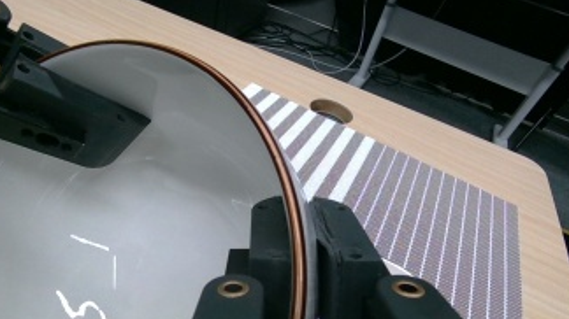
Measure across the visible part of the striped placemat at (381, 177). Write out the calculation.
True size ≈ 28.2 cm
Endpoints: (283, 98), (520, 290)
Size in pixels = √((520 - 283)² + (290 - 98)²) = 305 px
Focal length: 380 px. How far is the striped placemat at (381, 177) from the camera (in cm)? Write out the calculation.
Depth = focal length × true size / size in pixels = 380 × 28.2 / 305 = 35.1 cm
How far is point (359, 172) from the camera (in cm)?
35.2
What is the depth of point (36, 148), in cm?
9.7
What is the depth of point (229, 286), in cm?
6.5
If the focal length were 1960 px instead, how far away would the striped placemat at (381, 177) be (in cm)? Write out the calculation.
Depth = focal length × true size / size in pixels = 1960 × 28.2 / 305 = 181.2 cm
